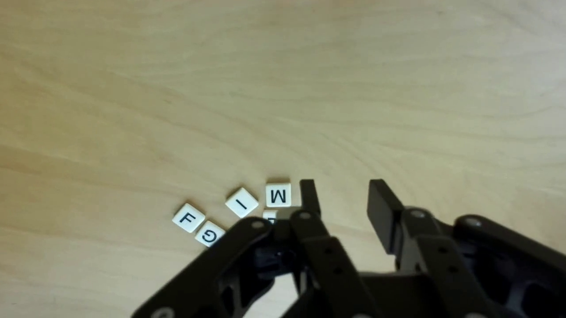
Measured from the camera, the spot at (150,248) is 10.4 inches away.
The camera sees the spot at (371,52) at a depth of 8.1 inches.
The camera sees the spot at (154,62) at a depth of 8.2 inches.
